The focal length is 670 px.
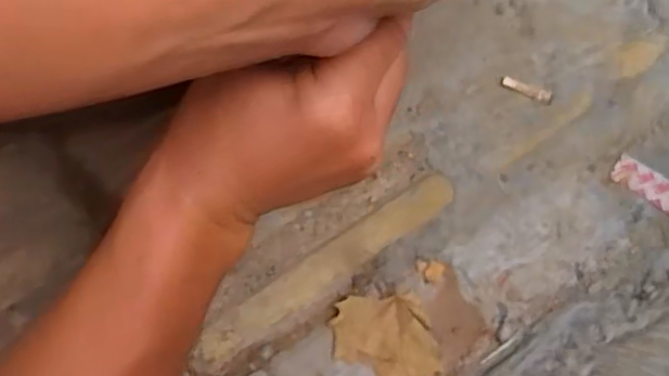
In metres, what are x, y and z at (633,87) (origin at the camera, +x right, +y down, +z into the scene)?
(0.238, -0.080, 0.513)

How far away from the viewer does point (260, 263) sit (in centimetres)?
51.0

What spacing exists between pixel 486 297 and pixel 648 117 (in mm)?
193

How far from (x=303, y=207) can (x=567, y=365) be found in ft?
0.738

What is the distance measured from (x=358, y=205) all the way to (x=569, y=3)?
0.238 m

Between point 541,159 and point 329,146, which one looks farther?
point 541,159

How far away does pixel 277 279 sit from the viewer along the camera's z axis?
0.505 metres

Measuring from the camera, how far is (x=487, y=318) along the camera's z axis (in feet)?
1.620

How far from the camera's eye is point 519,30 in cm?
52.7

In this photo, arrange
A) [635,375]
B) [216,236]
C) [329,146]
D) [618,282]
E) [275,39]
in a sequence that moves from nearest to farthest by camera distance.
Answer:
1. [275,39]
2. [329,146]
3. [216,236]
4. [635,375]
5. [618,282]

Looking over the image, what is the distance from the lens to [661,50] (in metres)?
0.515

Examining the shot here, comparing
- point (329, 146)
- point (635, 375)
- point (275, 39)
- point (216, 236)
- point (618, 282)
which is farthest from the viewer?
point (618, 282)

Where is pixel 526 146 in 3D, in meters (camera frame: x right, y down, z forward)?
(0.149, -0.032, 0.509)

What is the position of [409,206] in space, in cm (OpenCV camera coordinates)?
(5.7, 1.4, 50.9)

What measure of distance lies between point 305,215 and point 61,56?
345mm

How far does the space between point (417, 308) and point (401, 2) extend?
32.6 cm

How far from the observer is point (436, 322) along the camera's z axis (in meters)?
0.492

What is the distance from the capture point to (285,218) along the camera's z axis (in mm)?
512

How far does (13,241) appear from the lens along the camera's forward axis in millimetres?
530

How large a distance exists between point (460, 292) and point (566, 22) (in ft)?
0.766

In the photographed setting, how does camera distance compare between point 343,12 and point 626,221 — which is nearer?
point 343,12

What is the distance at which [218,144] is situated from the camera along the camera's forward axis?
0.260 metres

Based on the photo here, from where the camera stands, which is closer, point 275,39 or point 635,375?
point 275,39
